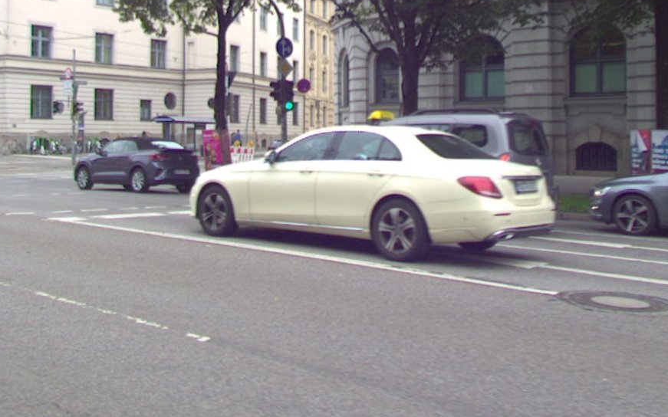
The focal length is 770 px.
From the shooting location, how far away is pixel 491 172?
7567 millimetres

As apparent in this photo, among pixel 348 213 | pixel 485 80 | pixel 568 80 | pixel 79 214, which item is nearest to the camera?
pixel 348 213

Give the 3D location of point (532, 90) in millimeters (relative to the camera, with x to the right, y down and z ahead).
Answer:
(6724, -3888, 25896)

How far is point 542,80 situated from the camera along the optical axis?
25.6 m

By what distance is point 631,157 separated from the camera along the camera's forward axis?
15938 millimetres

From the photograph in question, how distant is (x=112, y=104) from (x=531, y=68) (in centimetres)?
3834

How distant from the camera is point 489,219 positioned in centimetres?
752

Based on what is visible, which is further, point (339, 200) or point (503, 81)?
point (503, 81)

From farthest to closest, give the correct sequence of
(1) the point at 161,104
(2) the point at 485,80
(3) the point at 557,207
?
1. (1) the point at 161,104
2. (2) the point at 485,80
3. (3) the point at 557,207

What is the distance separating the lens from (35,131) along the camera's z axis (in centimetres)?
5154

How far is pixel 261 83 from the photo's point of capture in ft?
221

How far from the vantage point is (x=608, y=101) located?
2463 centimetres

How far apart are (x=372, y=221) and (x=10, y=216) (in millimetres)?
7187

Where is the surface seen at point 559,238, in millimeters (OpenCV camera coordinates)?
(2162, 274, 7529)

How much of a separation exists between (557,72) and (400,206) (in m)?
19.2

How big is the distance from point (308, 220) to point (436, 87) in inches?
799

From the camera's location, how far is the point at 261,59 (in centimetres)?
6860

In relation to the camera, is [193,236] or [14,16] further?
[14,16]

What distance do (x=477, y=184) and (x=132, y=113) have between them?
5304 centimetres

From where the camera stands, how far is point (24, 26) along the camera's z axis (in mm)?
50346

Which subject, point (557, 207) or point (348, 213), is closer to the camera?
point (557, 207)

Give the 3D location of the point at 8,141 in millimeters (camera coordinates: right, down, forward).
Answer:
(-21568, -4269, 49915)

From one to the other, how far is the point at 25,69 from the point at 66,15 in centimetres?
497
